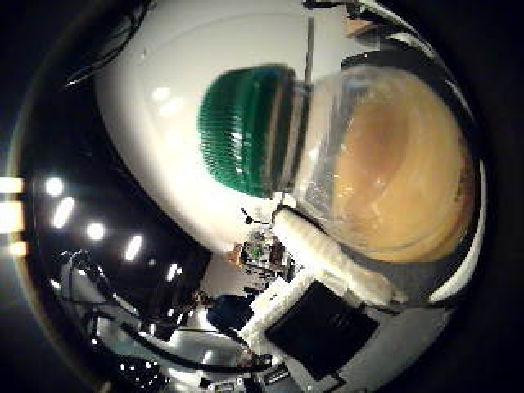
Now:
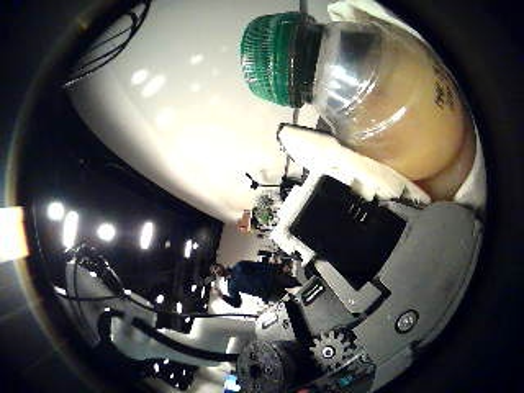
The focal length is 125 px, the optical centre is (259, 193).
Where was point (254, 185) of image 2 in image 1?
[248, 221]
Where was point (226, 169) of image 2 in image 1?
[224, 201]
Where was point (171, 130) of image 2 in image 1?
[180, 156]
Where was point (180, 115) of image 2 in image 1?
[191, 146]
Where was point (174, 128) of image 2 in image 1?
[183, 155]
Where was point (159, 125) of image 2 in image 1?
[170, 149]
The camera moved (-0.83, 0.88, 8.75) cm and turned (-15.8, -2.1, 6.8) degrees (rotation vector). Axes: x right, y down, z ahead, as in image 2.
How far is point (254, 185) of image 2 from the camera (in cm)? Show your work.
Same point in image 1: (248, 221)
Lens distortion: small
Without the rotation = (248, 221) rotated by (15.8, 2.1, -6.8) degrees = (254, 187)
Parallax in y = 187 - 185 = 2 px, too small to triangulate
Depth ~ 145.1 cm
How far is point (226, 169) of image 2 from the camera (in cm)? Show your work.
Same point in image 1: (224, 201)
Lens distortion: small
Without the rotation = (224, 201) rotated by (15.8, 2.1, -6.8) degrees = (228, 170)
Parallax in x = 228 - 226 = 2 px, too small to triangulate
Depth ~ 143.4 cm
